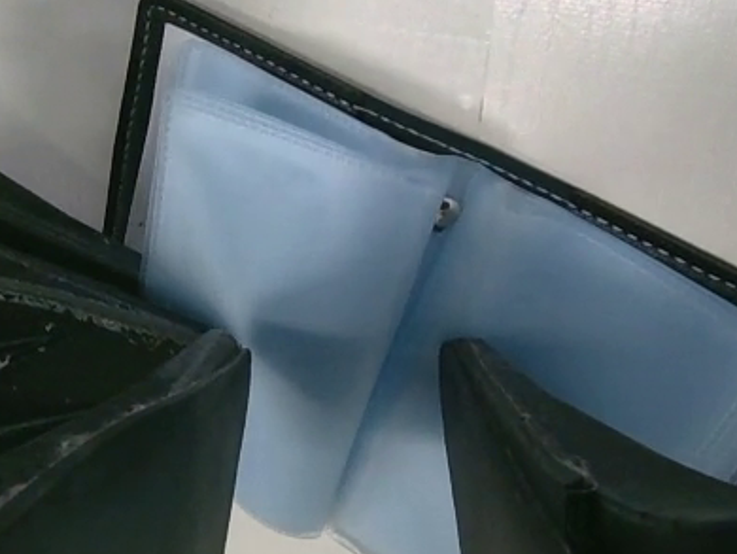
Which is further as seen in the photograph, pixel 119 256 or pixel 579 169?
pixel 119 256

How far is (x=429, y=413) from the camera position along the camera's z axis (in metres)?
0.160

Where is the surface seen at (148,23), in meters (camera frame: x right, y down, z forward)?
(-0.050, -0.058, 0.167)

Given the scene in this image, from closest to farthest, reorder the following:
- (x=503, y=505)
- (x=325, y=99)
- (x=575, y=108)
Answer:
1. (x=503, y=505)
2. (x=575, y=108)
3. (x=325, y=99)

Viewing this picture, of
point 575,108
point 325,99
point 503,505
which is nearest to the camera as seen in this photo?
point 503,505

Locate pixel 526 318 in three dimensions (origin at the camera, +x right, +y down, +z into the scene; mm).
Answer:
(30, 8, 143)

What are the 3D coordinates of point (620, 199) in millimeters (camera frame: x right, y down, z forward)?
(45, -14, 134)

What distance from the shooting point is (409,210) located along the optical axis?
0.445 feet

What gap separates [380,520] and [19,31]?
0.153 m

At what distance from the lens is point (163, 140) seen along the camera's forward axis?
148mm

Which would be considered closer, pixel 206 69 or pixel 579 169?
pixel 579 169

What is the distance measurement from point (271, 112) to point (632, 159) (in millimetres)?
73

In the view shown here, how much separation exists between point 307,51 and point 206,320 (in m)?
0.060

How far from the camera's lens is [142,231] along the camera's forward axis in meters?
0.187

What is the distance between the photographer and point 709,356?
0.130m

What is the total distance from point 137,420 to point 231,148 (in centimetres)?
6.3

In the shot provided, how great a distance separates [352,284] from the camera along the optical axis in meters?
0.143

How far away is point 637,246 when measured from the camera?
0.435 ft

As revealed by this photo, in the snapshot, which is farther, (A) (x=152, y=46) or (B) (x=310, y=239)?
(A) (x=152, y=46)

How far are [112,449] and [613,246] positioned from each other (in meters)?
0.091

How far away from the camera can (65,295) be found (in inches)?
5.45

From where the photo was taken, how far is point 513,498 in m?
0.089

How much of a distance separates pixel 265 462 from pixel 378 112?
0.082 m
